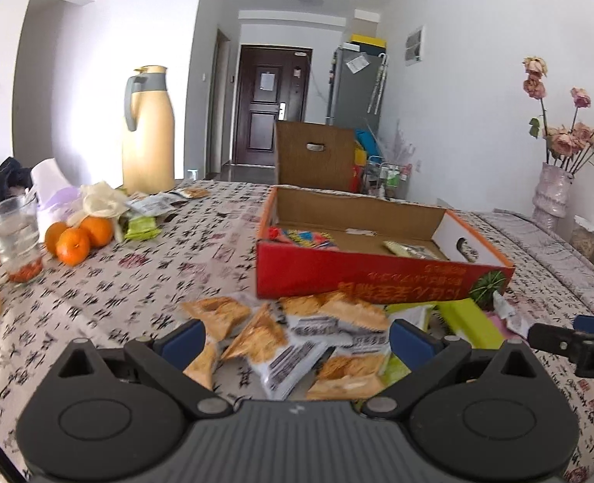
Find a red cardboard box and give the pixel.
(370, 277)
Would you say the tan thermos jug lies more than 20cm from where the camera is?
yes
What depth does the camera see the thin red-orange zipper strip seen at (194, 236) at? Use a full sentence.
The camera can't see the thin red-orange zipper strip from here.
Give a pixel on the table, and its distance along the optical axis in cm.
(106, 287), 29.2cm
Is it more than 10cm from the camera to pixel (366, 388)?
yes
